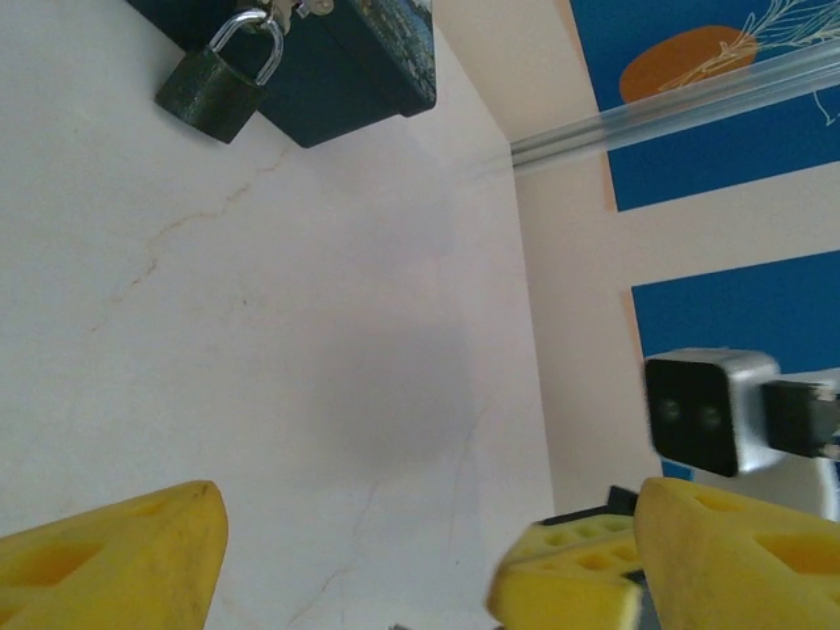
sideways offset of the blue tin at pixel (x=349, y=59) from fingertips (centimeters): left 3.3
the blue tin at pixel (x=349, y=59) depth along approach from the fingertips (centimeters): 16.7
in-hand camera vertical offset from the gripper axis to the blue tin at pixel (x=349, y=59) (centimeters): up 7.1
